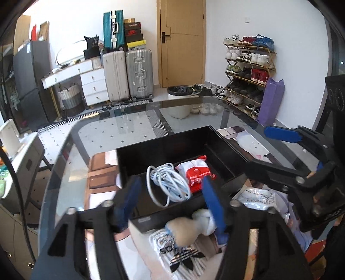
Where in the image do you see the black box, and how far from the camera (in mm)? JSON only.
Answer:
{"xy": [164, 142], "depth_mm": 218}

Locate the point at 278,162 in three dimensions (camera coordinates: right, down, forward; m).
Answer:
(0.276, 0.049, 0.256)

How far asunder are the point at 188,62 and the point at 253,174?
2.505 meters

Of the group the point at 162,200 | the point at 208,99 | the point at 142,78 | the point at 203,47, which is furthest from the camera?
the point at 203,47

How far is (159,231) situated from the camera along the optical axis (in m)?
0.141

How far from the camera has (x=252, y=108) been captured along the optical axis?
133.0 cm

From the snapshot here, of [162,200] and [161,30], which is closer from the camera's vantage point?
[162,200]

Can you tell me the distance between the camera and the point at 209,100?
587 millimetres

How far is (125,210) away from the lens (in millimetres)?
72

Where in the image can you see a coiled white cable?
(166,183)

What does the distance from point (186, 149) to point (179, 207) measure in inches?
5.23

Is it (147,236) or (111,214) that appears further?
(147,236)

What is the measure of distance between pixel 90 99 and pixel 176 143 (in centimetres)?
182.3

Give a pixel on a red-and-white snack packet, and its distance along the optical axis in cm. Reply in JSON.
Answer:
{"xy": [198, 174], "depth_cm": 21.3}

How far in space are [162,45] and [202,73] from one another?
3.180 feet

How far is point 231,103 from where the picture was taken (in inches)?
65.43

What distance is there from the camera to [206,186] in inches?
4.01

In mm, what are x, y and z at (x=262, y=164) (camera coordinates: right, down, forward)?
(68, 16, 82)

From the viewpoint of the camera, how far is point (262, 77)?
1.018m

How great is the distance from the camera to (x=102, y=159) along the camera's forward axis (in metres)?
0.275

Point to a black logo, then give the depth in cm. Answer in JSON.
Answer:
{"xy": [181, 254], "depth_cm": 11.6}
